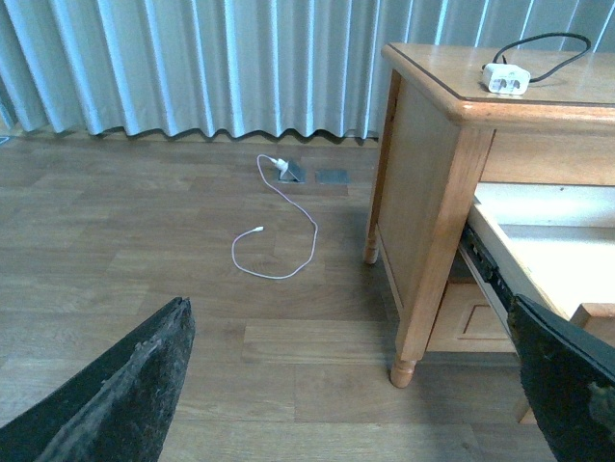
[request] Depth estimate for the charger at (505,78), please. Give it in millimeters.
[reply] 398 mm
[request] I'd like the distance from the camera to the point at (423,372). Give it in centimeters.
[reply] 71.5 cm
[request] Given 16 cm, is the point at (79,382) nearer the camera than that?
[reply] Yes
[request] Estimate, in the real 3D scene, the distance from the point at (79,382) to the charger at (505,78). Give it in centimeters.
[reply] 45.2 cm
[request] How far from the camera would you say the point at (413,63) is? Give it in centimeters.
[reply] 55.2 cm
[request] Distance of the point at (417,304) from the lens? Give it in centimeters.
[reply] 55.5 cm
